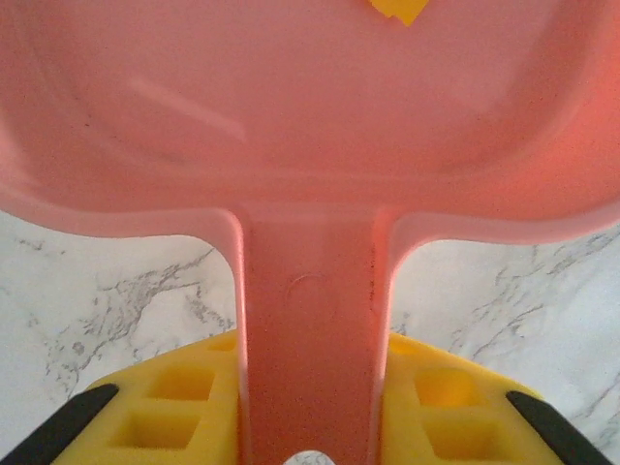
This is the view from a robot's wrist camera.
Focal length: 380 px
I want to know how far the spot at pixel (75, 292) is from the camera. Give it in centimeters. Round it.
Around 12 centimeters.
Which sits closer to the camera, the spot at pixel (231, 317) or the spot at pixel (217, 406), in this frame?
The spot at pixel (217, 406).
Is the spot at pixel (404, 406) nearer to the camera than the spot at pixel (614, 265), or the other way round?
The spot at pixel (404, 406).
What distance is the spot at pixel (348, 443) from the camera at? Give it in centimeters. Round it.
Around 6 centimeters.
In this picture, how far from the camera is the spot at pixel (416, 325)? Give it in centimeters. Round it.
Around 13 centimeters.
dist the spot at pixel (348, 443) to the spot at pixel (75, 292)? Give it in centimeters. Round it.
Around 10 centimeters.
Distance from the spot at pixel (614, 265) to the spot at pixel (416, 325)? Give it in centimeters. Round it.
Around 7 centimeters.
